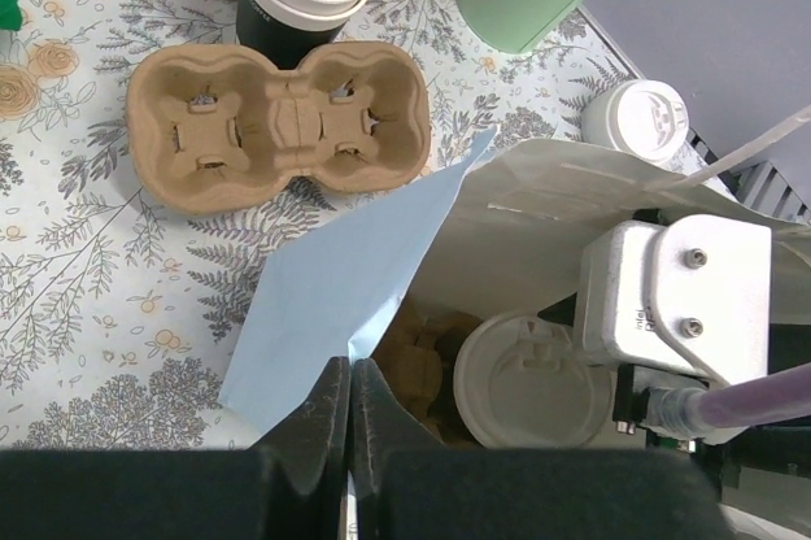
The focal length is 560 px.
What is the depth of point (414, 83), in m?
0.42
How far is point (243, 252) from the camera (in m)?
0.41
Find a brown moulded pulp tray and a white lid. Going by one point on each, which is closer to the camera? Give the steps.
Brown moulded pulp tray: pixel (240, 123), depth ≈ 40.3 cm
White lid: pixel (649, 117), depth ≈ 53.7 cm
Depths: 40.3 < 53.7
Closer: brown moulded pulp tray
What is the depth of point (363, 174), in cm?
41.7
